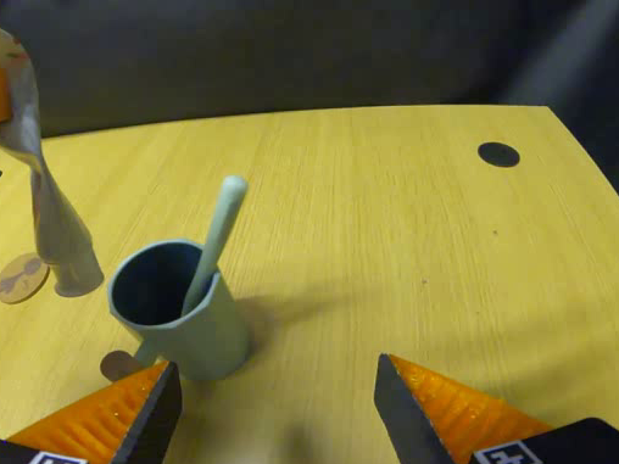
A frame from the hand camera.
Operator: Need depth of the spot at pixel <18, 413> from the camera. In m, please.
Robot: 0.247
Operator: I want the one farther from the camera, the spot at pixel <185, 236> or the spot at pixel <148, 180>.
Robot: spot at pixel <148, 180>
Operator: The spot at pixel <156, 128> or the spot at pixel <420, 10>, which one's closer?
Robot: spot at pixel <420, 10>
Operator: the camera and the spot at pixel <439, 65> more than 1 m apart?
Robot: no
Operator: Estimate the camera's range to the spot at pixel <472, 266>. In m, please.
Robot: 0.336
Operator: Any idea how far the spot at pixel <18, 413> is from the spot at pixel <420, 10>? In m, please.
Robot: 0.704
